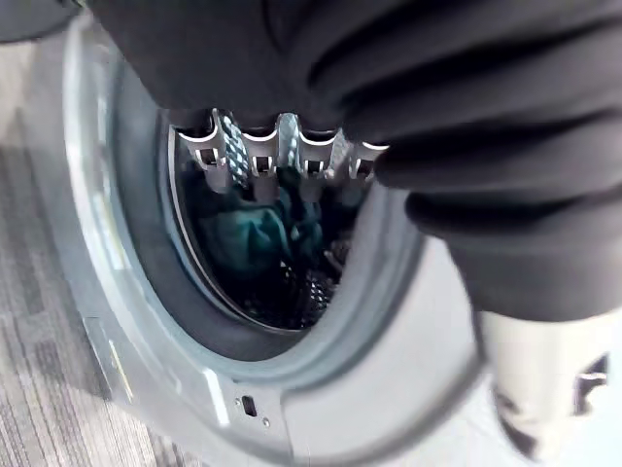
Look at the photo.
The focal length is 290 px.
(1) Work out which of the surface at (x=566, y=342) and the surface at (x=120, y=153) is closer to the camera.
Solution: The surface at (x=566, y=342).
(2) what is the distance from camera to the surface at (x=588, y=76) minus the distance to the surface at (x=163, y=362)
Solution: -26.0 cm.
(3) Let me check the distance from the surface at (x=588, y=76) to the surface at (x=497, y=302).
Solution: 4.7 cm.
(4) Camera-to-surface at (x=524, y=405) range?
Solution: 9.0 cm.
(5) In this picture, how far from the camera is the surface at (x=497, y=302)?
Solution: 7.1 cm.
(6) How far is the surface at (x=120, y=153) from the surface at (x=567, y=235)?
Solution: 36.4 cm.
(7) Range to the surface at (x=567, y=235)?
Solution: 5.2 cm.
